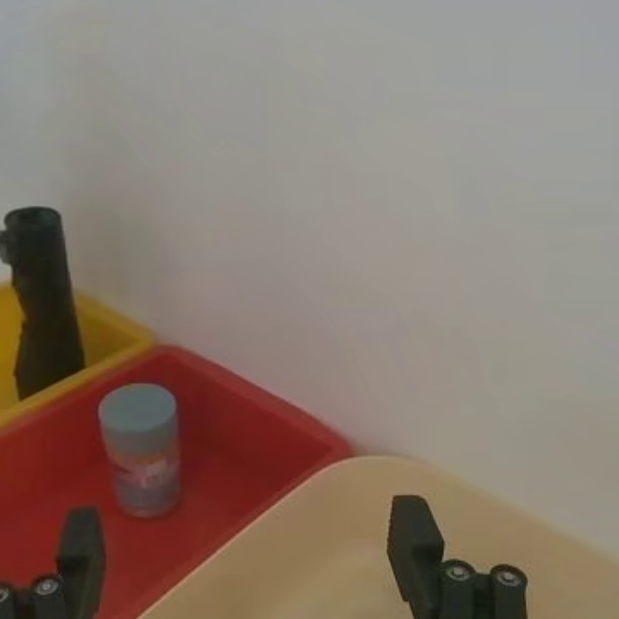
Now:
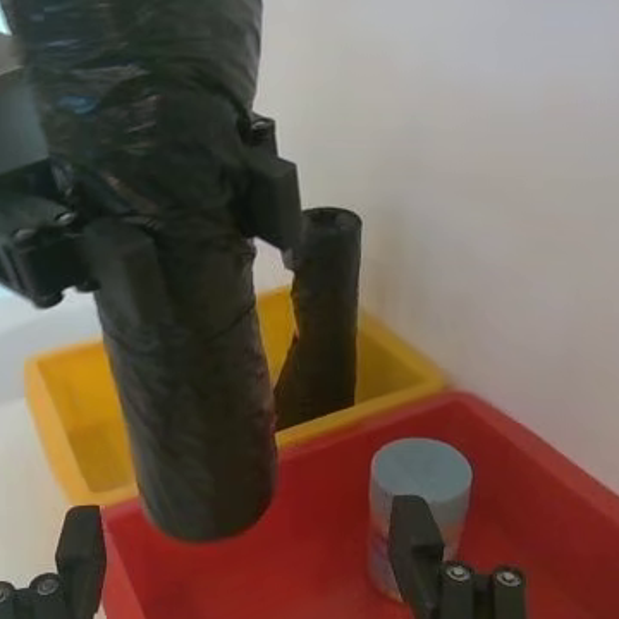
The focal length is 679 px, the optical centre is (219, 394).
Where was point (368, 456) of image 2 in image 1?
[96, 405]
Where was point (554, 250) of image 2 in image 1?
[205, 225]
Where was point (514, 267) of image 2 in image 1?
[182, 241]
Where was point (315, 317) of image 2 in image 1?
[37, 301]
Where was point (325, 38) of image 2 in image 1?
[4, 60]
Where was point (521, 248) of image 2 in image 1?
[184, 226]
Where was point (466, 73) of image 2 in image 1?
[119, 92]
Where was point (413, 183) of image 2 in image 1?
[98, 181]
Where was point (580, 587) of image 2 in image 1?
[269, 471]
